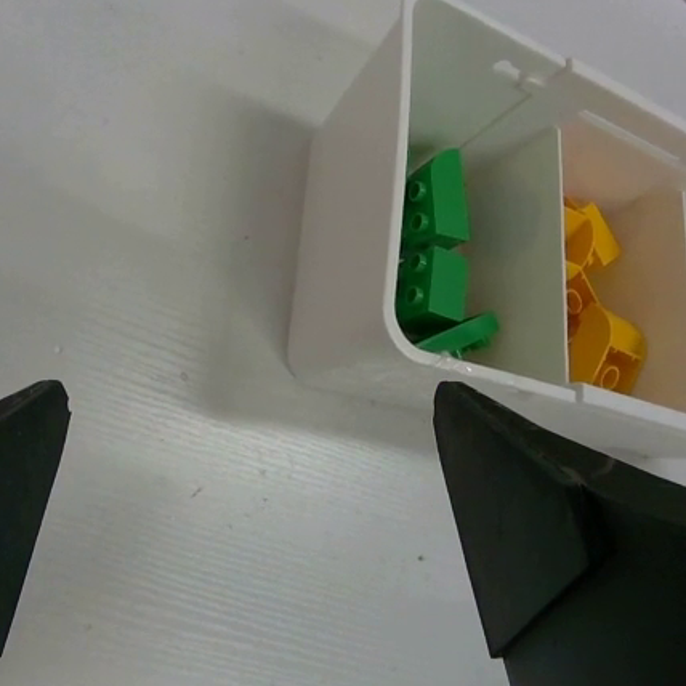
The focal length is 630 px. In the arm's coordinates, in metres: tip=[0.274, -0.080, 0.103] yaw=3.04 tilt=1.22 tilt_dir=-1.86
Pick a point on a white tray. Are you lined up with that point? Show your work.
White tray: at (343, 255)
Going straight down, the gripper lands at: (151, 437)
Gap right in the image ≈ 0.052 m
Gap up in the image ≈ 0.061 m
Image right, in the arm's axes = (cos(yaw), sin(yaw)) = (cos(3.04), sin(3.04)) = (-0.995, 0.101)
Image up, in the arm's axes = (-sin(yaw), cos(yaw)) = (-0.101, -0.995)
Move = gap right × image right + gap up × image up = 0.052 × (-0.995, 0.101) + 0.061 × (-0.101, -0.995) = (-0.058, -0.055) m
Goal = tip + move = (0.274, -0.080) + (-0.058, -0.055) = (0.216, -0.135) m
Distance to move = √((-0.058)² + (-0.055)²) = 0.080 m
Lined up (within 0.02 m)? 0.080 ≥ 0.02, so no
